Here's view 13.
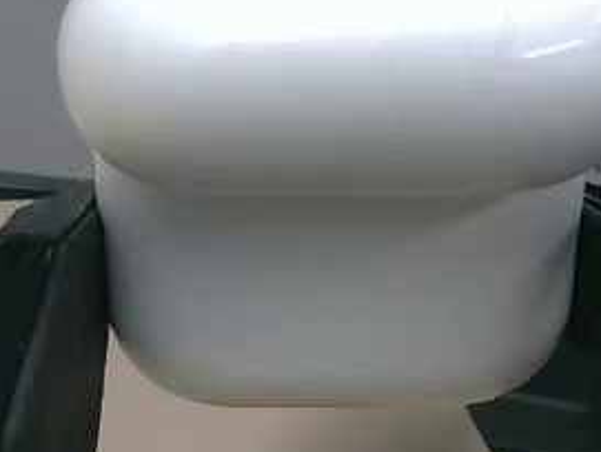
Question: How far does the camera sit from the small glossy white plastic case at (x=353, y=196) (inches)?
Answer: 3.3

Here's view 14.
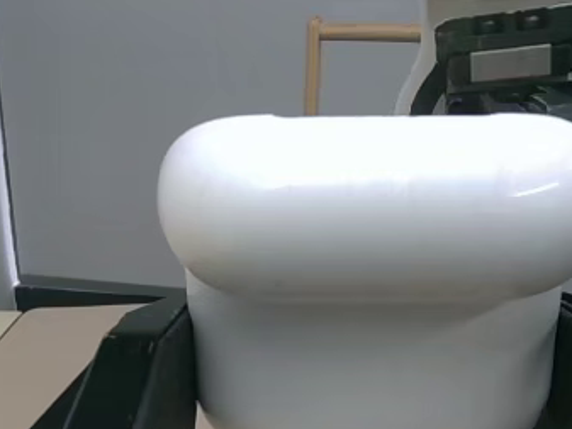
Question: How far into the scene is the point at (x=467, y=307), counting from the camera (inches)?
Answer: 3.3

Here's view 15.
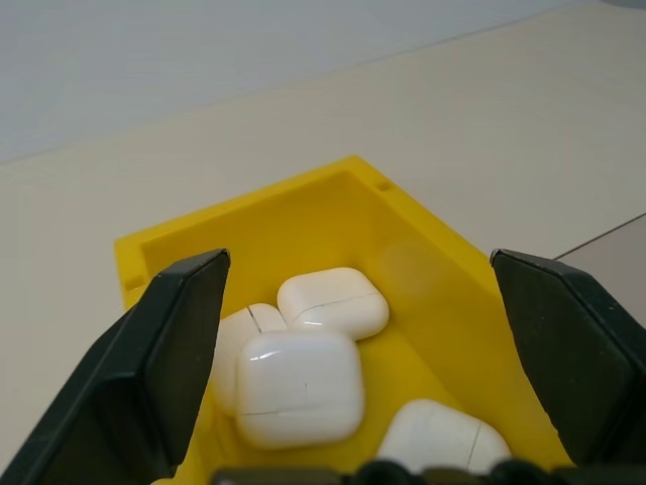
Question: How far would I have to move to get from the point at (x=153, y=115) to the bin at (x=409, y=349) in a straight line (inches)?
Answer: 14.8

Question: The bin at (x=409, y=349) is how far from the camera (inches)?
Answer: 8.0

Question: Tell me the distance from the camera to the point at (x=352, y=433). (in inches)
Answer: 6.7

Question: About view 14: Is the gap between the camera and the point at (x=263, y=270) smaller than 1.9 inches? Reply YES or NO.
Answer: NO

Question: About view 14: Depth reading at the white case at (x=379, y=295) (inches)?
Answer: 3.1

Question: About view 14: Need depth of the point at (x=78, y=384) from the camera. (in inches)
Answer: 2.9

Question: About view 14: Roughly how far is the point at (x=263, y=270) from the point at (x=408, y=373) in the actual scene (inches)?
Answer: 1.0

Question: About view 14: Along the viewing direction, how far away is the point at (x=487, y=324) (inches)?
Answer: 3.3

